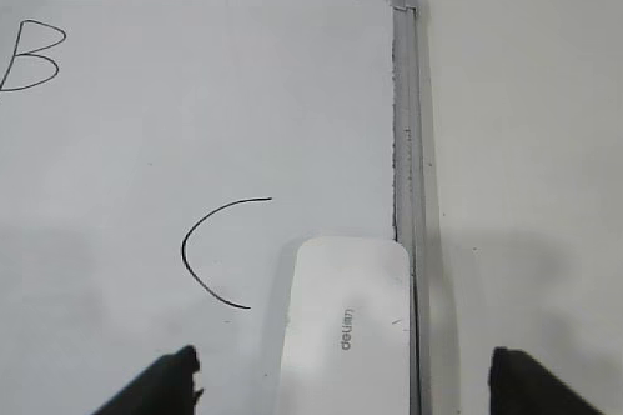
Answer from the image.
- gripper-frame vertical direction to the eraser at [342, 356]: Down.
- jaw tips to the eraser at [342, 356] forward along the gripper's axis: 14.4 cm.
